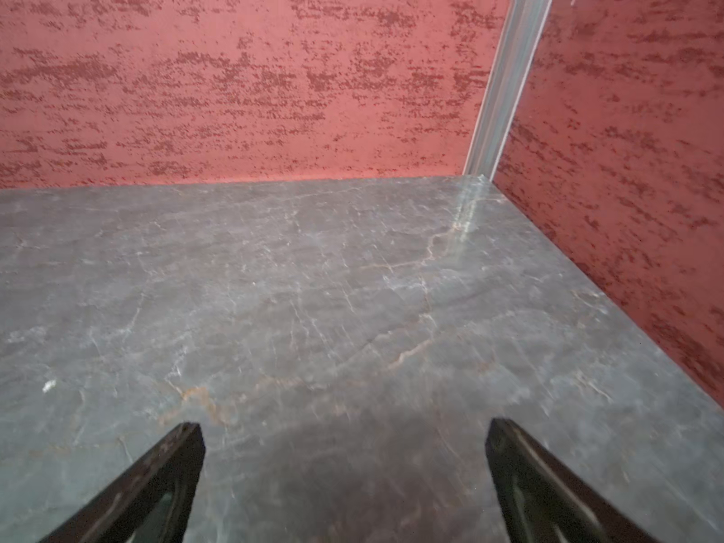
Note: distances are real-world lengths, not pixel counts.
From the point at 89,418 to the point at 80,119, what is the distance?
0.37 meters

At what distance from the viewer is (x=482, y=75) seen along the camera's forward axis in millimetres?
430

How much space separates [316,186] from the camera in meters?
0.42

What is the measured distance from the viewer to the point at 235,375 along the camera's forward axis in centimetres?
20.8

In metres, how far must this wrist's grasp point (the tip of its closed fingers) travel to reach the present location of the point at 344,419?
0.11

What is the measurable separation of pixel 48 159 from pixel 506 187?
63.8 centimetres

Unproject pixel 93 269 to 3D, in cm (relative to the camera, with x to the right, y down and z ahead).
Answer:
(-25.6, -0.2, 27.1)

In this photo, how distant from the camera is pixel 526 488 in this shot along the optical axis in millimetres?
82

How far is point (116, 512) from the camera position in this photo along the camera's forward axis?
0.198ft

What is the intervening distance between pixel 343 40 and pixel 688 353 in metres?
0.45

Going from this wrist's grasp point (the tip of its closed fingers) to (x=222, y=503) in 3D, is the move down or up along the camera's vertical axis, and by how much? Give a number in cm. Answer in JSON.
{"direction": "down", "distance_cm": 6.5}

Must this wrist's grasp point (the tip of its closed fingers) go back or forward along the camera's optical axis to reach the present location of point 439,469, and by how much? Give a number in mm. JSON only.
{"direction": "forward", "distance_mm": 84}

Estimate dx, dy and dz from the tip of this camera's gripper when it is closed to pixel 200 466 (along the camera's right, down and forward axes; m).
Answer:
(-0.047, 0.011, 0.001)

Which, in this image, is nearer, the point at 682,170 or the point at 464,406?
the point at 464,406

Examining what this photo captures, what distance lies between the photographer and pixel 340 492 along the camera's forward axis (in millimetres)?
167

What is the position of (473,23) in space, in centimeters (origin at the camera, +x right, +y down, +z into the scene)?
(13.9, -29.3, 39.0)

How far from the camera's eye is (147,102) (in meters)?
0.36

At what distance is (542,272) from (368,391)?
8.64 inches

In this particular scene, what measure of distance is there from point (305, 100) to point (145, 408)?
370mm

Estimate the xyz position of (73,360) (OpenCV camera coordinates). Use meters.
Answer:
(-0.207, 0.060, 0.204)

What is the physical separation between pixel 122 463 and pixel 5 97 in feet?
1.45

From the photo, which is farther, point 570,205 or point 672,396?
point 570,205

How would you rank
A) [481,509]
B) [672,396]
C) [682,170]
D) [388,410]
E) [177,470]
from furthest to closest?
[682,170], [672,396], [388,410], [481,509], [177,470]

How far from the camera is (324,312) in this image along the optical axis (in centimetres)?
25.7

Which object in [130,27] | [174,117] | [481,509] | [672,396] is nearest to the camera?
[481,509]

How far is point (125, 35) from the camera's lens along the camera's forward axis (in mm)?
319
